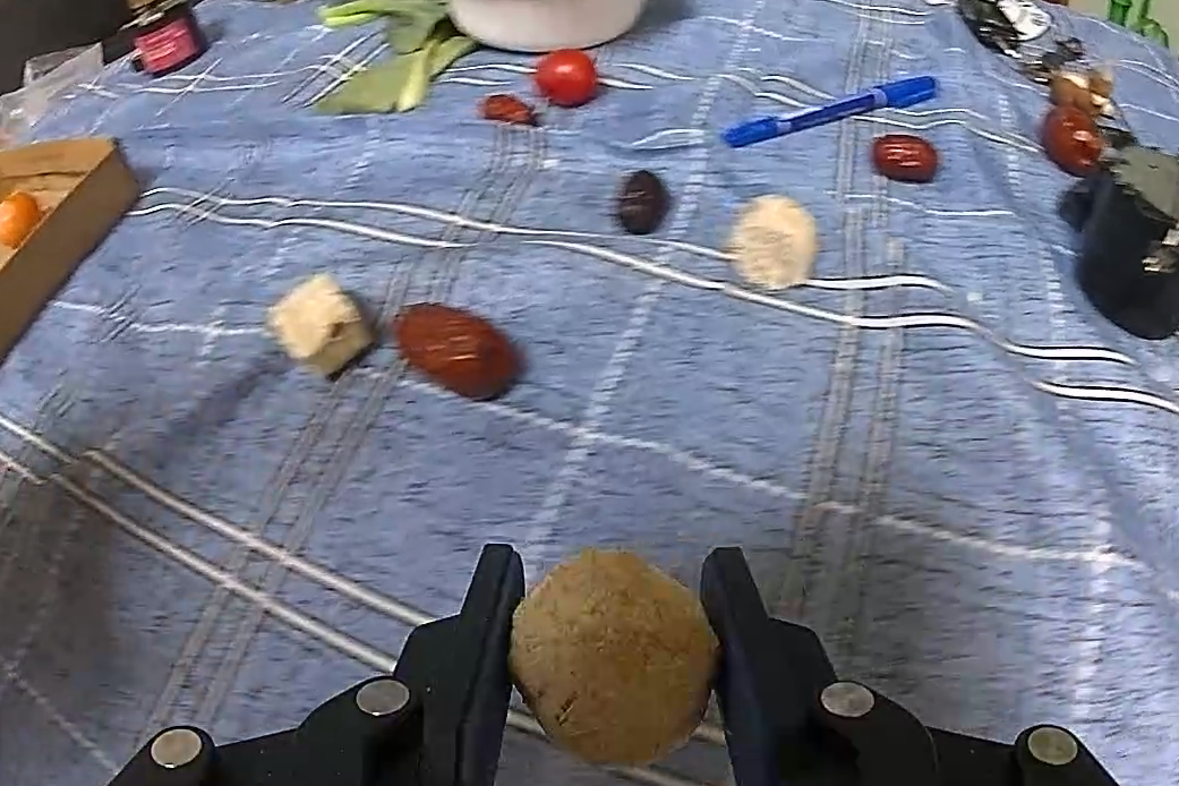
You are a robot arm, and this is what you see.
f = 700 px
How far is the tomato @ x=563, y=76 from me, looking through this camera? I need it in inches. around 12.3 in
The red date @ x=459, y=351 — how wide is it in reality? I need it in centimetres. around 2.4 cm
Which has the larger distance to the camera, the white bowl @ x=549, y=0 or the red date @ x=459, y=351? the white bowl
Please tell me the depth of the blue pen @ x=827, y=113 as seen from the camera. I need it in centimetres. around 30.5 cm
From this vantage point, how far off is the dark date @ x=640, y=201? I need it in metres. around 0.255 m
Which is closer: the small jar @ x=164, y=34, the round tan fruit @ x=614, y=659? the round tan fruit
